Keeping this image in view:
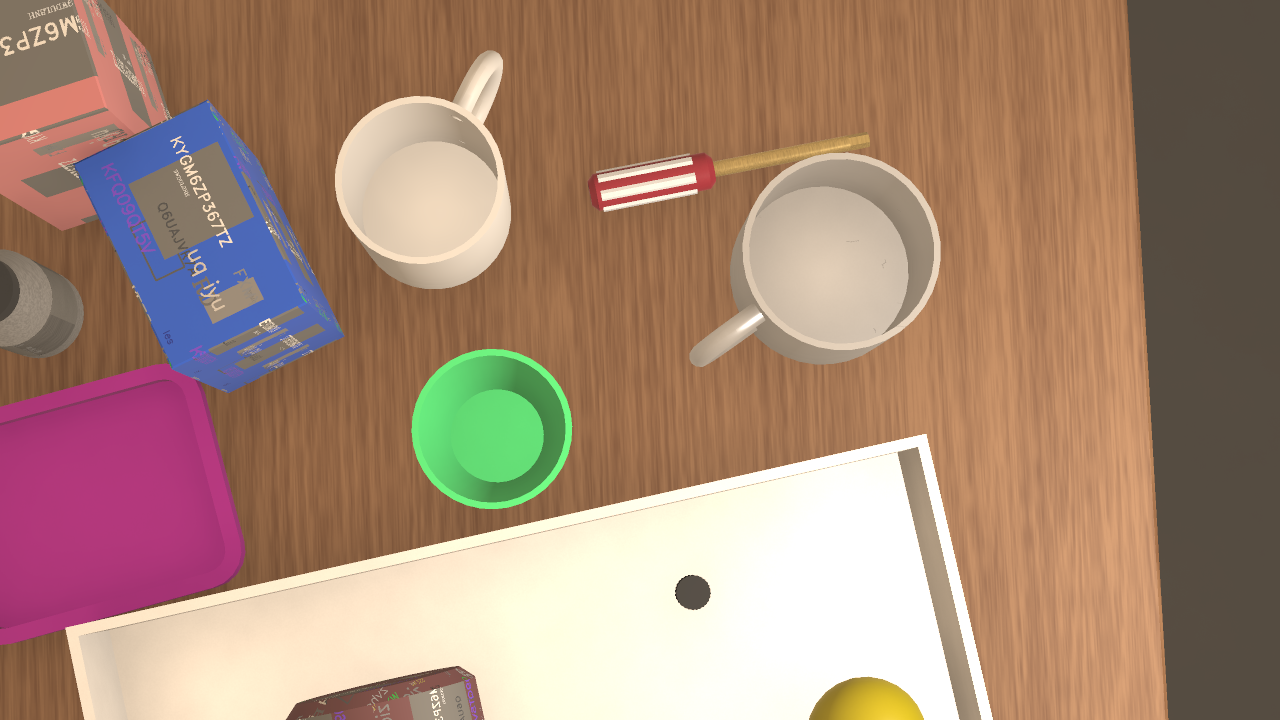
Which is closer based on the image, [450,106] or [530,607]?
[450,106]

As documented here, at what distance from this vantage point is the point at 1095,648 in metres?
1.174

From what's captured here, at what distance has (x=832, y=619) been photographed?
1.168 metres

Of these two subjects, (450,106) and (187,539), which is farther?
(187,539)

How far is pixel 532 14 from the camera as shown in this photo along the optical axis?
1.190m

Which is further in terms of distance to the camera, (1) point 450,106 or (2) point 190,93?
(2) point 190,93

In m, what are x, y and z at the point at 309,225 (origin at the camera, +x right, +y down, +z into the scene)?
(-0.162, -0.066, 1.179)

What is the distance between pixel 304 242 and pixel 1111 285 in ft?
1.301

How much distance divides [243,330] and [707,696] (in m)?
0.306

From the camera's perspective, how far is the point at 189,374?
3.435ft

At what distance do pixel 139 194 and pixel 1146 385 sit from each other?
19.56 inches

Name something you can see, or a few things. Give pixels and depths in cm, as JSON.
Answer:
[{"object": "cap", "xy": [692, 592], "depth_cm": 115.2}, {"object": "mug", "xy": [829, 262], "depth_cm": 118.0}]

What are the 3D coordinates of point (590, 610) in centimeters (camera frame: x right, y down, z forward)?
(-2.4, 12.1, 116.6)

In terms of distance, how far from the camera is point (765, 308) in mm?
1092

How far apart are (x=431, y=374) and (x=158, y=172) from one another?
0.209 meters

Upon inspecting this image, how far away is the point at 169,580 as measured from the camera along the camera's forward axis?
1.161 m

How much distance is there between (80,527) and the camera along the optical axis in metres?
1.162

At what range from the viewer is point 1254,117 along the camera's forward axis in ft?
6.105
